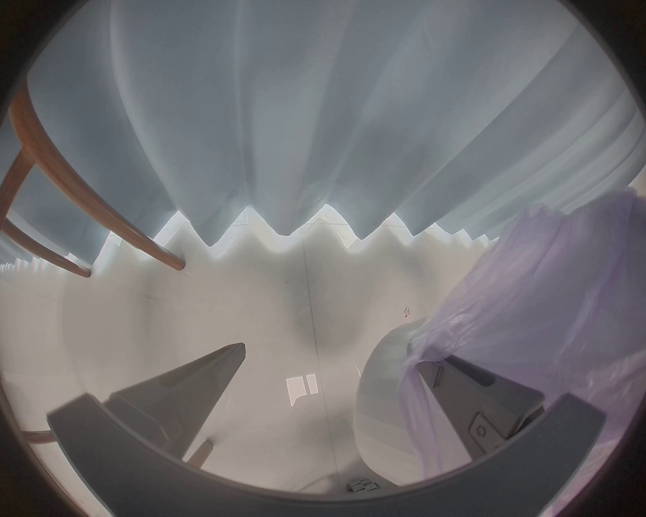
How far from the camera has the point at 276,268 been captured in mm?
418

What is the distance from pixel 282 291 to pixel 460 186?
50.8 cm

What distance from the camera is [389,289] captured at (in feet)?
1.576

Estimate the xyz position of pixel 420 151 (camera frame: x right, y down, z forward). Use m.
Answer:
(0.156, -0.172, 0.230)

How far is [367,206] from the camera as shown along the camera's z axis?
391 millimetres

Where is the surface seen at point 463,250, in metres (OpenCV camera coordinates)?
(0.621, -0.035, 0.645)

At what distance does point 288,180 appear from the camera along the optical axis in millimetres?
246

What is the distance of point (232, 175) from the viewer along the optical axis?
0.948ft

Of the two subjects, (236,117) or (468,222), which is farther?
(468,222)

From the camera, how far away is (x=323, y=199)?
16.20 inches

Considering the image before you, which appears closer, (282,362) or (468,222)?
(282,362)

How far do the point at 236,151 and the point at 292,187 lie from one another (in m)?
0.125

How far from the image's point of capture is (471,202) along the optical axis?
448 mm

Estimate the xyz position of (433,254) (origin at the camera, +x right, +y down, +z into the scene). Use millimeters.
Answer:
(412, -17, 584)

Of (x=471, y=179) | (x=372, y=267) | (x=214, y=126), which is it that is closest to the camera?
(x=214, y=126)

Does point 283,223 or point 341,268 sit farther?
point 341,268

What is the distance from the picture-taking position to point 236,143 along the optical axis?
23.8 cm

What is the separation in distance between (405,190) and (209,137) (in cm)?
33.5

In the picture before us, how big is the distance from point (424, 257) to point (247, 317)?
0.579 m

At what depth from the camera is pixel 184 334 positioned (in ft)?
1.007

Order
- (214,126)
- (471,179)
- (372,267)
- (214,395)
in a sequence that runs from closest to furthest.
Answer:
(214,395)
(214,126)
(471,179)
(372,267)

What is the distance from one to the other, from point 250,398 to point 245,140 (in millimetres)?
496

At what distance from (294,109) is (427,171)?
22.5 cm
